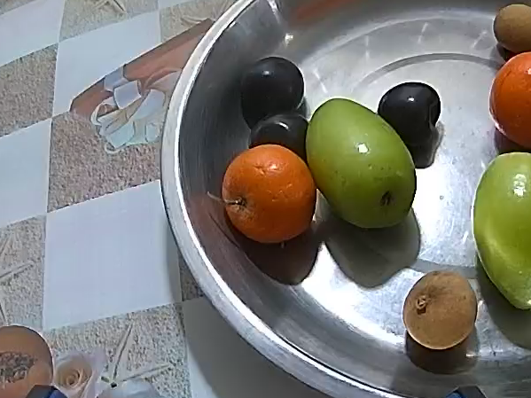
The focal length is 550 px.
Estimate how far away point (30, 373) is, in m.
0.217
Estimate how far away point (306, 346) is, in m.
0.171
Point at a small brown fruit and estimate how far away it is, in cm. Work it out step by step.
Location: (439, 312)
Edges: (439, 271), (439, 349)
Size in pixels = 349 - 271 = 78 px
Real size ≈ 2.6 cm
Depth = focal length * real size / size in pixels = 550 * 2.6 / 78 = 18.3 cm
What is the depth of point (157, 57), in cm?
27.9
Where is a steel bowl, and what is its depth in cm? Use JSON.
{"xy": [375, 16], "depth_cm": 25.2}
